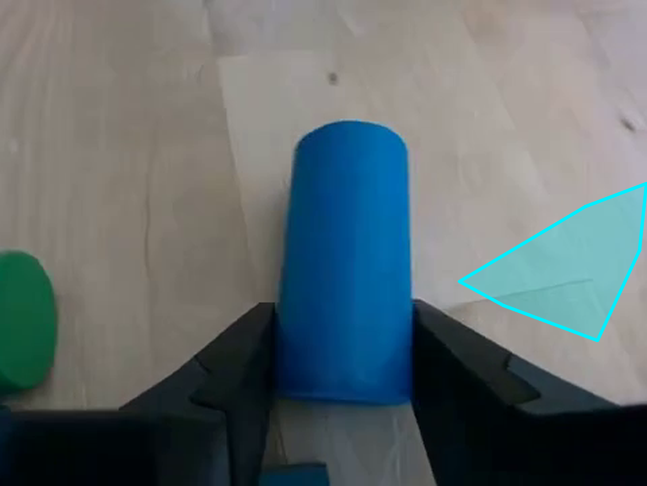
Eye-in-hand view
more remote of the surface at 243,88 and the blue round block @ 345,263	The surface at 243,88
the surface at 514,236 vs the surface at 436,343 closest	The surface at 436,343
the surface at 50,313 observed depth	10 centimetres
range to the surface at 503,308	12 centimetres
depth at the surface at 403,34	16 centimetres
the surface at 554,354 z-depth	12 centimetres
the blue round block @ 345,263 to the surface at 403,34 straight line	11 centimetres
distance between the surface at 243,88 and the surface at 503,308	10 centimetres
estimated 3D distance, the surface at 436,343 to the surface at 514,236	6 centimetres
